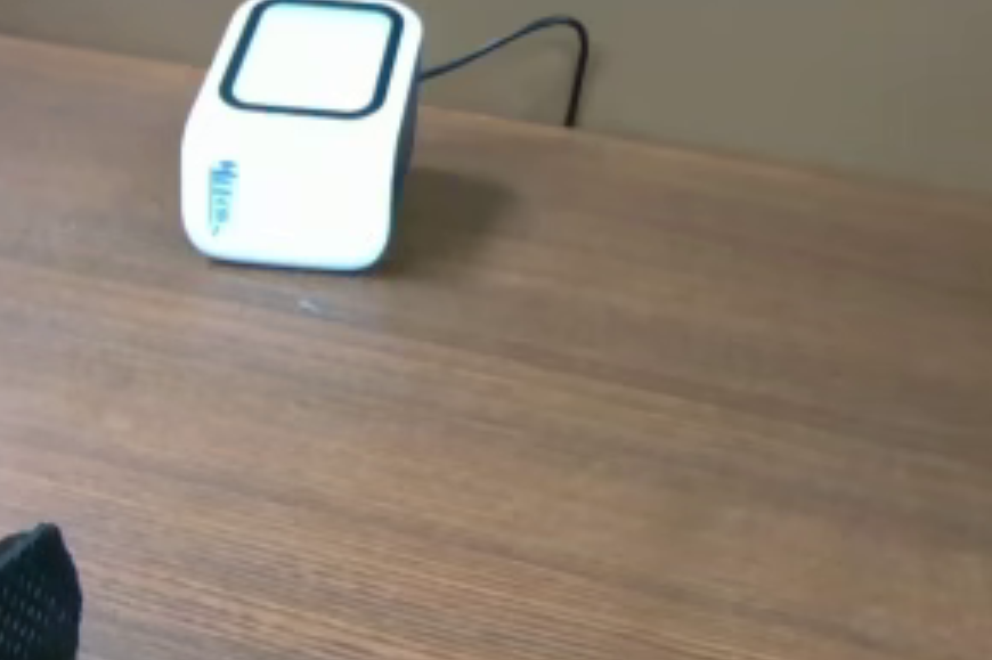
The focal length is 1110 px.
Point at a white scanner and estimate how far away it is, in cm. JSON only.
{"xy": [299, 135], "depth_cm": 46.5}
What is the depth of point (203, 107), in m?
0.472
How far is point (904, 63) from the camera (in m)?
0.593
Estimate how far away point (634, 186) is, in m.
0.584
